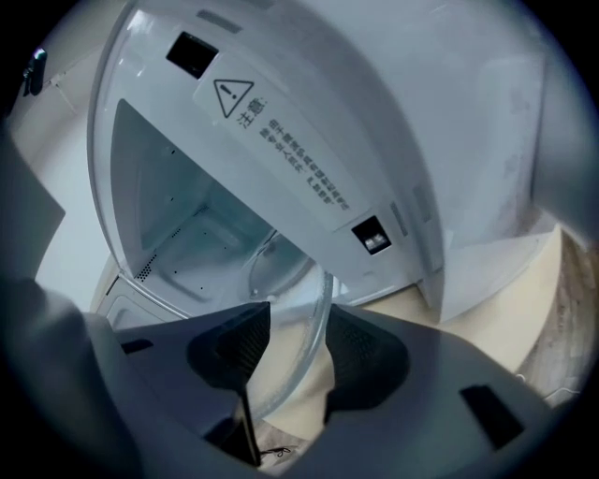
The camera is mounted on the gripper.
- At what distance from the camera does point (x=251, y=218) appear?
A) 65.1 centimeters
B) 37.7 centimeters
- B
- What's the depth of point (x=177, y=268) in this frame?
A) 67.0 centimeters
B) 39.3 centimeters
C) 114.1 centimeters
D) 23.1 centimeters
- D
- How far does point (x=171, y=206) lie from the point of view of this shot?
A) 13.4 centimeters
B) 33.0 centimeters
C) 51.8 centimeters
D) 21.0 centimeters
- D
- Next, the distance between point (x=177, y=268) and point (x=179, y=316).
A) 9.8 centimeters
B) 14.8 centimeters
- A
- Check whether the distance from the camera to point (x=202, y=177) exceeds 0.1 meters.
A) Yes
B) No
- A
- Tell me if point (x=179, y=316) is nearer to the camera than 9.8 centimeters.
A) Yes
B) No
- B
